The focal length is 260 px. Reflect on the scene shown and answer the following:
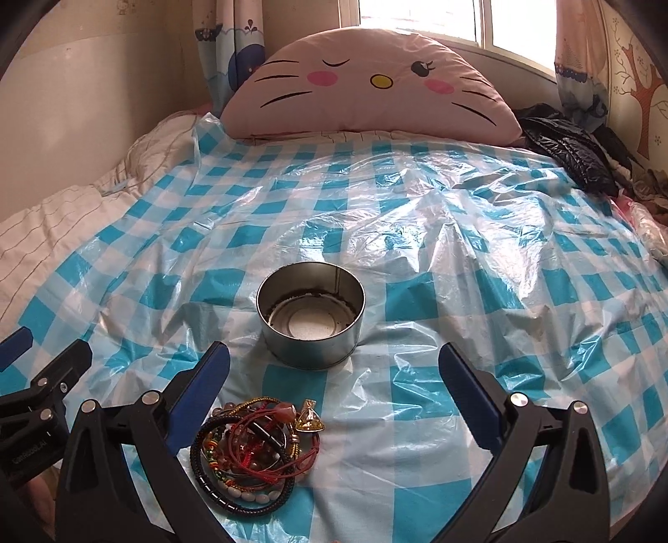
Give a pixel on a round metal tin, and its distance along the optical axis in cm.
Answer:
(310,320), 26.7 cm

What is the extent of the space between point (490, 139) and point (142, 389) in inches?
40.33

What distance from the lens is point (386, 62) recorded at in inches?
24.77

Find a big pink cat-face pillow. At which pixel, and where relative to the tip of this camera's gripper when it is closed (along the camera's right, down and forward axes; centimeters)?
[368,84], offset (11.6, -64.5, 53.7)

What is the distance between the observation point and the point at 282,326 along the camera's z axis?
25.8cm

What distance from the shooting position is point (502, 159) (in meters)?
0.60

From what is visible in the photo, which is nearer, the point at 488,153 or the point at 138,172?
the point at 138,172

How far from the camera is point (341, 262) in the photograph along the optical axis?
0.32 meters

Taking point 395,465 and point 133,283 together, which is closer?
point 395,465

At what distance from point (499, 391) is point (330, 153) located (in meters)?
0.73

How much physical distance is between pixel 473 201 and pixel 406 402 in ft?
1.42

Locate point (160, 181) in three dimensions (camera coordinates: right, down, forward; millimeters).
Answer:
(-413, -218, 494)

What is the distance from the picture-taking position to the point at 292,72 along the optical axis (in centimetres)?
66.6

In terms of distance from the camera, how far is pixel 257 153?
73.1 centimetres

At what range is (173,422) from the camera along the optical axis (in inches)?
2.29

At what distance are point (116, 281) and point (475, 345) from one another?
48.1cm

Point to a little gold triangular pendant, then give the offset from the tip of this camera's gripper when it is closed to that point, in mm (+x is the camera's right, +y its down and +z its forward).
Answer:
(311,420), offset (-16, 75, 42)

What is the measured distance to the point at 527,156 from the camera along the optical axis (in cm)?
58.9

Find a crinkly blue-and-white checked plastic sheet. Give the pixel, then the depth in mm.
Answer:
(480, 293), 247 mm

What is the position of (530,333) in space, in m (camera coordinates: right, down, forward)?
(0.210, 0.065, 0.205)

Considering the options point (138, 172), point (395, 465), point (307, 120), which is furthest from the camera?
point (307, 120)
